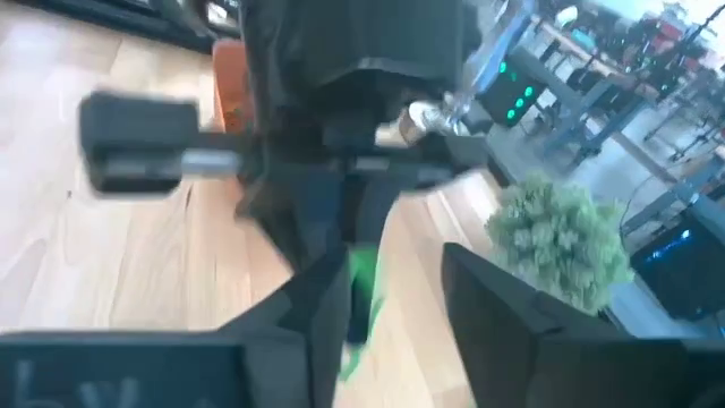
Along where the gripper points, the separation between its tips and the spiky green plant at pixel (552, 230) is 0.227 m.
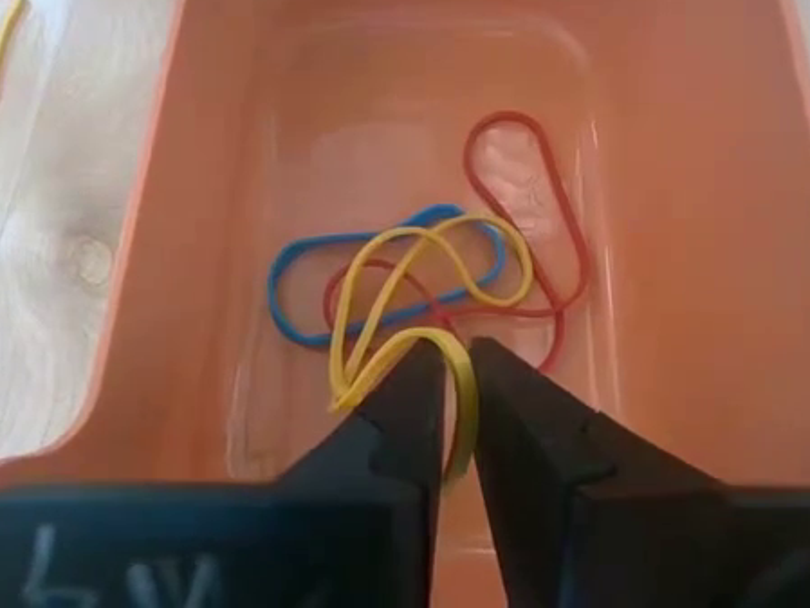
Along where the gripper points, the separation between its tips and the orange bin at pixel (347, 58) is 0.128 m.
